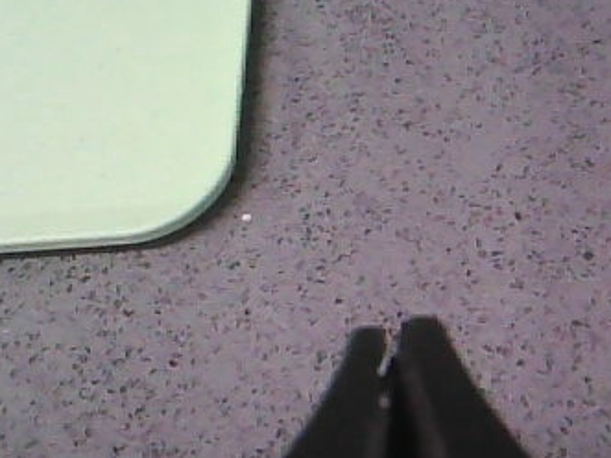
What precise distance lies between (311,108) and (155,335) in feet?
0.332

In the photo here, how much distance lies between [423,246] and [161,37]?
0.147 metres

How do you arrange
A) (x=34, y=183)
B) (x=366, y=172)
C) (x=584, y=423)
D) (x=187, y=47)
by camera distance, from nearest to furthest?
(x=584, y=423), (x=366, y=172), (x=34, y=183), (x=187, y=47)

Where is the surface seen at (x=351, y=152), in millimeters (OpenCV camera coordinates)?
(17, -28, 329)

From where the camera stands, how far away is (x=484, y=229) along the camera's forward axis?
303 mm

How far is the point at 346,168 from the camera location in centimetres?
32.6

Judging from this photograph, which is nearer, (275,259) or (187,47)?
(275,259)

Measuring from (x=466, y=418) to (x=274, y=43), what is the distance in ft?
0.960

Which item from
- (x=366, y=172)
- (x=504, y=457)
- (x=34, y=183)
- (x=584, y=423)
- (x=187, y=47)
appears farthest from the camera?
(x=187, y=47)

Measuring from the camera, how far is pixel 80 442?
0.292 meters

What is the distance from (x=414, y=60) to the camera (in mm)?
347

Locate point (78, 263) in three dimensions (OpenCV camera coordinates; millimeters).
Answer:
(-78, 11, 326)

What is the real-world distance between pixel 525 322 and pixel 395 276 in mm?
45

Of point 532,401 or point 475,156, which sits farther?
point 475,156

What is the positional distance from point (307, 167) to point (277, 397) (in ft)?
0.281

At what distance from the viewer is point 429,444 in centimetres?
8.5

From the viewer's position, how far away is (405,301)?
29.5cm

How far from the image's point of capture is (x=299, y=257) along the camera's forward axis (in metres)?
0.311

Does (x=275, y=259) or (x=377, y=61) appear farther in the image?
(x=377, y=61)

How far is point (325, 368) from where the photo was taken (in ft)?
0.946

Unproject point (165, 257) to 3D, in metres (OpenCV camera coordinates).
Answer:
(-0.048, 0.009, 0.321)

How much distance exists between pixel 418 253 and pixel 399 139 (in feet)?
0.158

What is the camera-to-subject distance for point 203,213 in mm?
327
